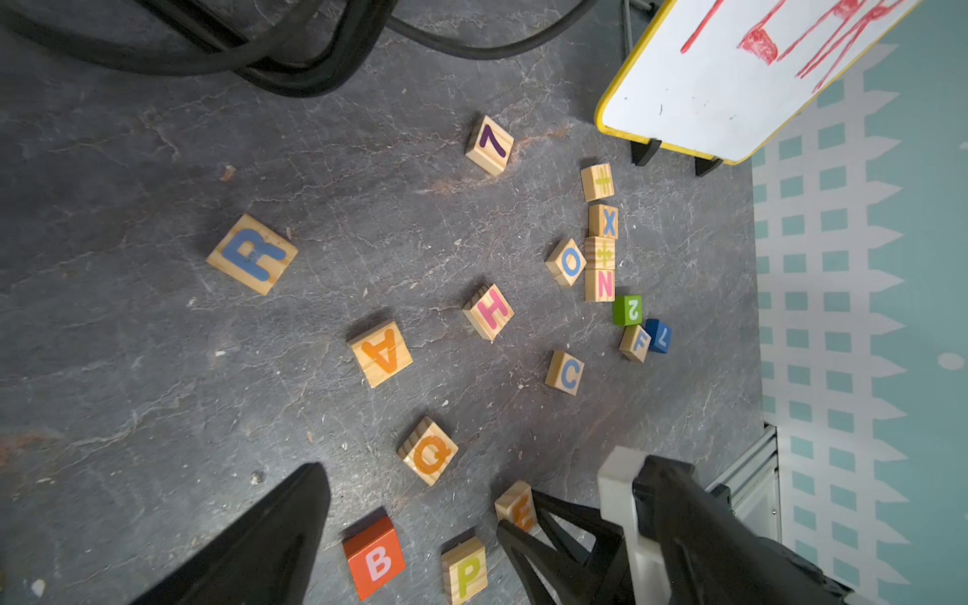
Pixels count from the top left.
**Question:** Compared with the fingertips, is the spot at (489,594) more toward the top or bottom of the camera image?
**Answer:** bottom

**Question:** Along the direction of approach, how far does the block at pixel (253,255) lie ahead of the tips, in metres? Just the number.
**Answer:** 0.103

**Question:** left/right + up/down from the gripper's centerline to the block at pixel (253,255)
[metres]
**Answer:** 0.122 to the left and 0.026 up

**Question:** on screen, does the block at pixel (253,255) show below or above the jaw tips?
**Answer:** above

